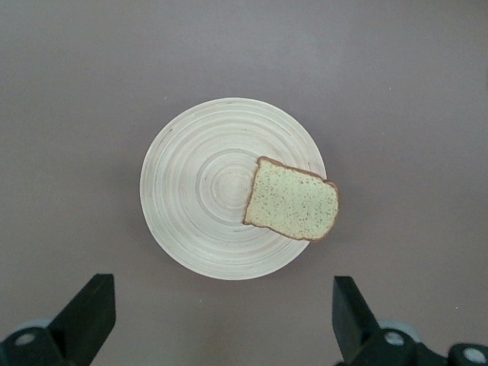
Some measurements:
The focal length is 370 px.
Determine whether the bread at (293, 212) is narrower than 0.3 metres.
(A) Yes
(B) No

(A)

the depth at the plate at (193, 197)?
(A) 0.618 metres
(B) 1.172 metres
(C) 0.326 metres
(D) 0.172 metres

(A)

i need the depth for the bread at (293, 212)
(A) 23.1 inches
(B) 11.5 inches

(A)

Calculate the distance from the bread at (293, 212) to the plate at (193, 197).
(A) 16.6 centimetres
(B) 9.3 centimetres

(A)

